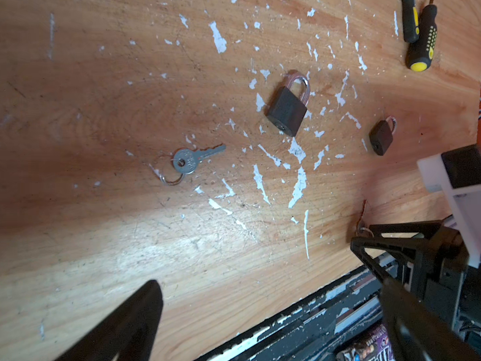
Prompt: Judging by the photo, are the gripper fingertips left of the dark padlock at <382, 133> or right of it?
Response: left

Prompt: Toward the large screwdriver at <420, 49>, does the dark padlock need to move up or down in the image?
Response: up

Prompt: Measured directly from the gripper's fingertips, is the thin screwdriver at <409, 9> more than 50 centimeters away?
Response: no

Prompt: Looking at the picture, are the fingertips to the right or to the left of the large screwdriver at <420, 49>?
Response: left

